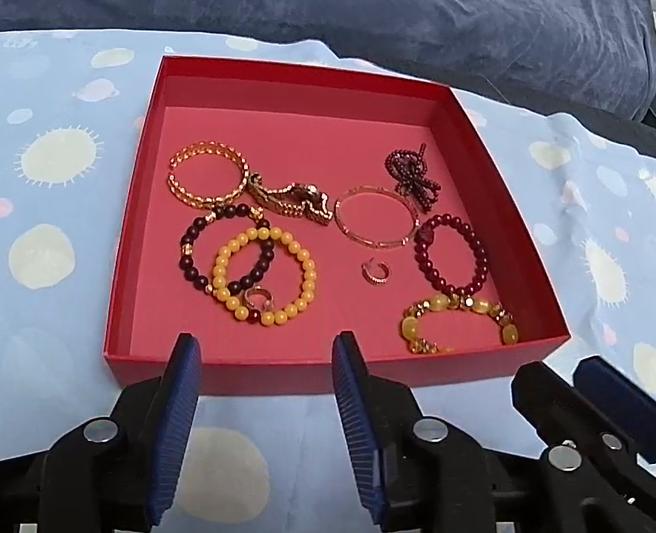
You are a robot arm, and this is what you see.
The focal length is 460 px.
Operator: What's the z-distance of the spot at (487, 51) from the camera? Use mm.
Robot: Its depth is about 880 millimeters.
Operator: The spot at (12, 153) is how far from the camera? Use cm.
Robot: Around 27.9 centimeters.
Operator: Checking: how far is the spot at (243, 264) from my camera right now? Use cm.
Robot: Its depth is about 27.1 centimeters.
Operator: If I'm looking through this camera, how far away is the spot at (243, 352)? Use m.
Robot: It's roughly 0.240 meters from the lens.
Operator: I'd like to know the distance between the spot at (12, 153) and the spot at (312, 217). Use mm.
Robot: That's roughly 234 millimeters.
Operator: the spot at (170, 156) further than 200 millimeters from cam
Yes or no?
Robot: Yes
